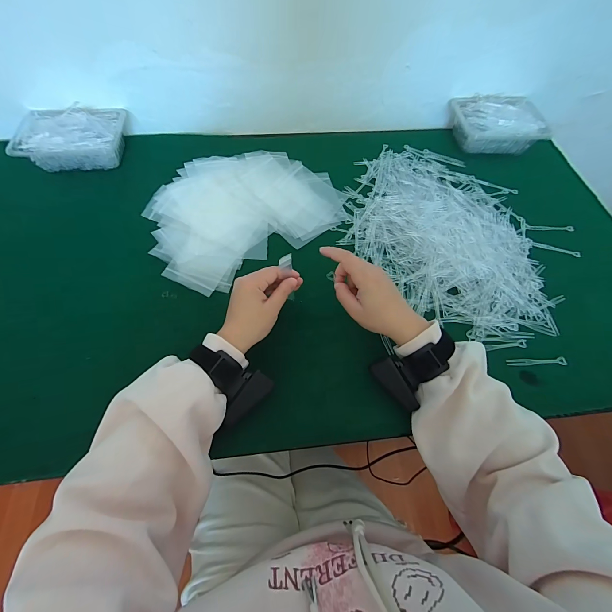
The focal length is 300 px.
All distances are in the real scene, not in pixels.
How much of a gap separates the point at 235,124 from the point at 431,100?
41.3 cm

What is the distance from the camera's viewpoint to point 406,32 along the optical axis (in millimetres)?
558

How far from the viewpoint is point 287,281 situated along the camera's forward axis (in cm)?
38.4

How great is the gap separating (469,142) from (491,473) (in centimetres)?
58.7

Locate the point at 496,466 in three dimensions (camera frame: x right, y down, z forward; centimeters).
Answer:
(20.5, 17.2, 31.8)

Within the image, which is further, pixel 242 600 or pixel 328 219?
pixel 328 219

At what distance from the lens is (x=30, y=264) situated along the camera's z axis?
55.0cm

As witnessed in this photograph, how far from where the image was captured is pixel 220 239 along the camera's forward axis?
18.83 inches

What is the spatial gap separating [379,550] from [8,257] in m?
0.72

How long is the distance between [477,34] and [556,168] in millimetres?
311

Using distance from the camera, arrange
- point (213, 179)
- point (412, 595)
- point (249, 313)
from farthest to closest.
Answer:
point (213, 179) > point (249, 313) > point (412, 595)

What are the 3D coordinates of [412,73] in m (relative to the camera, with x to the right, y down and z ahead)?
(0.211, -0.461, 0.585)

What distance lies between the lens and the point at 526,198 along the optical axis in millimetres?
678

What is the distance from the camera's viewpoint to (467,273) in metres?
0.46

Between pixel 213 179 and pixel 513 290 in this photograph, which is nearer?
pixel 513 290

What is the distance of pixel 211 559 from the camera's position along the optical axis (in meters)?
0.43

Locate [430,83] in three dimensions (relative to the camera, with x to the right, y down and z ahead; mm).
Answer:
(252, -452, 600)

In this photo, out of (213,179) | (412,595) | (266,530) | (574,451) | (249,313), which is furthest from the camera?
(574,451)

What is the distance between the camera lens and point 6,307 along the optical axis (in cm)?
50.9

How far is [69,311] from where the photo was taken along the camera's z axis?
0.60 meters

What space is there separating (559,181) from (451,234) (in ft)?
1.20

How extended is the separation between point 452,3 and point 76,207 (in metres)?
0.82

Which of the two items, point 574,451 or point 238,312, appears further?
point 574,451
